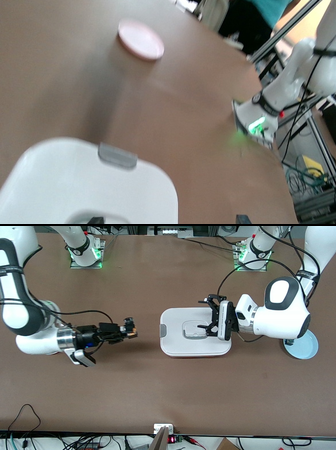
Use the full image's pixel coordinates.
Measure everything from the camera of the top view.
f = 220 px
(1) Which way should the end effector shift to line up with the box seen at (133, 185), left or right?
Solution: left
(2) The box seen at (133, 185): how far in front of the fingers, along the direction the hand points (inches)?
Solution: 7.3
